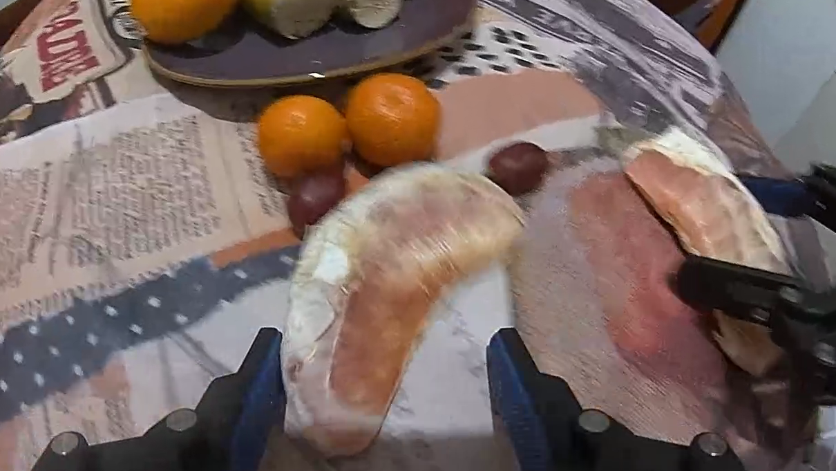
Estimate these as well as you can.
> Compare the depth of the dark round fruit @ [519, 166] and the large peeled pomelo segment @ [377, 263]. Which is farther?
The dark round fruit.
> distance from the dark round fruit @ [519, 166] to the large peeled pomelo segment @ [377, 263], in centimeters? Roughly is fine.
7 centimeters.
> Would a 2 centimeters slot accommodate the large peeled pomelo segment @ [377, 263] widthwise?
No.
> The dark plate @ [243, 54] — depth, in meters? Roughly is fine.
0.20 meters.
